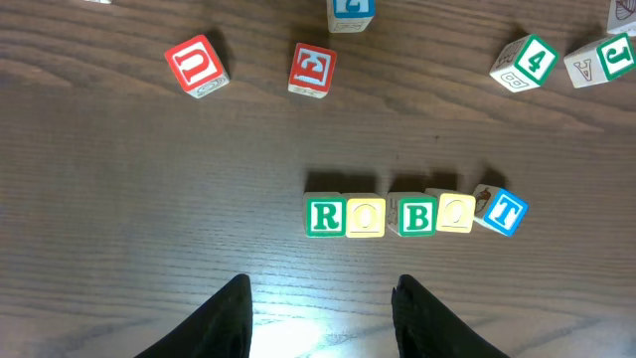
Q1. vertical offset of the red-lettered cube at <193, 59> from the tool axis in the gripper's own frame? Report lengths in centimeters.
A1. 4.9 centimetres up

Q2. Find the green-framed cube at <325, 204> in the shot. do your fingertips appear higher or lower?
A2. lower

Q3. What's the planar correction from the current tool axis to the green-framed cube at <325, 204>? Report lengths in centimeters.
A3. 0.4 centimetres right, 5.0 centimetres down

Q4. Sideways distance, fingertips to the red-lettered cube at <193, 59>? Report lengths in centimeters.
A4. 8.6 centimetres left

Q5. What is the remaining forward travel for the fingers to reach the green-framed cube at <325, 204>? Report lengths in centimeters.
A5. 13.6 centimetres

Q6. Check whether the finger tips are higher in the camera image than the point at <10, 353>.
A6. yes

